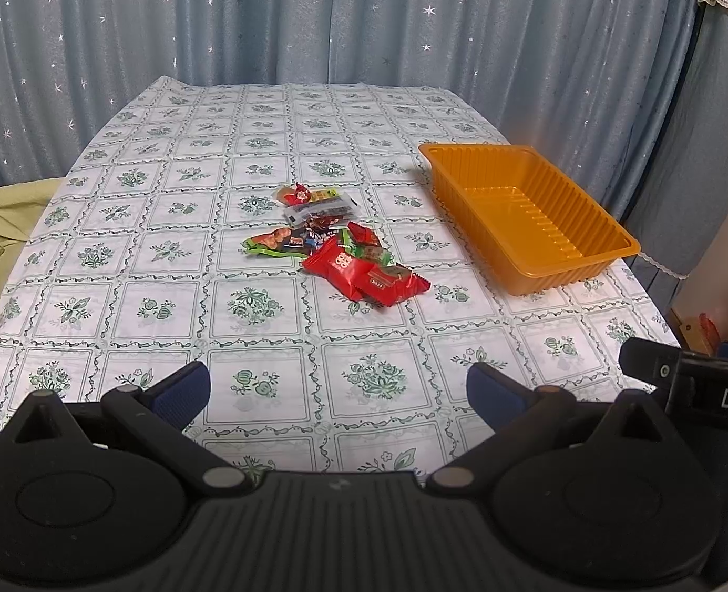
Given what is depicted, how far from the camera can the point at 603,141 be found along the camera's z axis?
1.204m

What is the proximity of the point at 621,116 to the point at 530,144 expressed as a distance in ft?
1.489

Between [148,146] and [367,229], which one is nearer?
[367,229]

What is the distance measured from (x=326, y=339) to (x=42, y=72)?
41.63 inches

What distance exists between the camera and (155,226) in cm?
44.2

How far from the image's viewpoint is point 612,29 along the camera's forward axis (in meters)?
0.914

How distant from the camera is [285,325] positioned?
36.6 cm

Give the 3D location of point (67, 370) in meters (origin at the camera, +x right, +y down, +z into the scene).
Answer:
(-0.277, 0.076, 0.288)

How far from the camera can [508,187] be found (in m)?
0.600

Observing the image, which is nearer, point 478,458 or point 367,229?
point 478,458

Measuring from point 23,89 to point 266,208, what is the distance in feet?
3.195

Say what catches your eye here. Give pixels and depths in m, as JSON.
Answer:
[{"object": "orange plastic tray", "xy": [528, 213], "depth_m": 0.552}]

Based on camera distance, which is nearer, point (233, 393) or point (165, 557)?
point (165, 557)

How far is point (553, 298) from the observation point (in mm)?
430

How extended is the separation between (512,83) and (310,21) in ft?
2.142

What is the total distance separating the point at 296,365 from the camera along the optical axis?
33.7 centimetres

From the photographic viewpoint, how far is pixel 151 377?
0.305 metres

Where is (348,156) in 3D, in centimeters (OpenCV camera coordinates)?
(-2.3, -22.5, 60.7)
